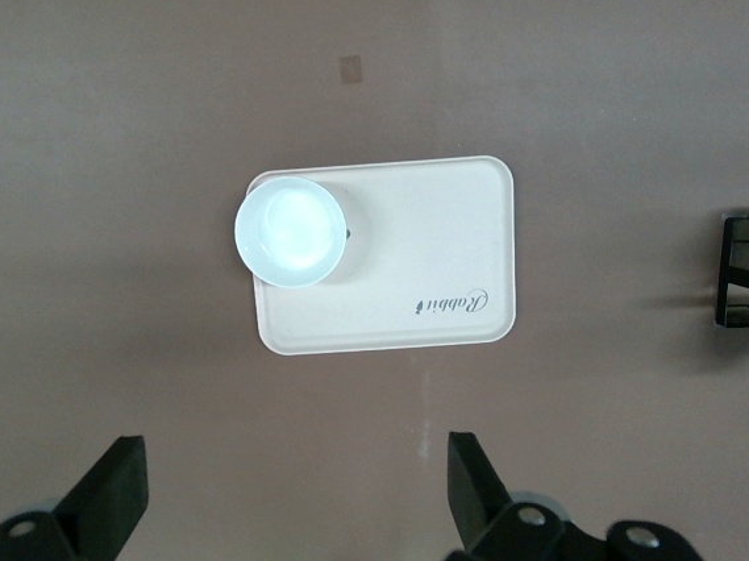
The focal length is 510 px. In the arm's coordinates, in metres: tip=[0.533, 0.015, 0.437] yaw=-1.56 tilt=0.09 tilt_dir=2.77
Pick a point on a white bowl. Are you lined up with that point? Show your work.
White bowl: pixel (291, 221)
Spot straight below the gripper: (335, 242)
Gap right in the image ≈ -0.049 m
Gap up in the image ≈ 0.022 m
Image right, in the arm's axes = (cos(yaw), sin(yaw)) = (cos(-1.56), sin(-1.56)) = (0.011, -1.000)
Image up, in the arm's axes = (-sin(yaw), cos(yaw)) = (1.000, 0.011)
Move = gap right × image right + gap up × image up = -0.049 × (0.011, -1.000) + 0.022 × (1.000, 0.011) = (0.021, 0.049) m
Goal = tip + move = (0.533, 0.015) + (0.021, 0.049) = (0.554, 0.064) m
Distance to move = √(0.021² + 0.049²) = 0.053 m
Lined up (within 0.02 m)? 0.053 ≥ 0.02, so no
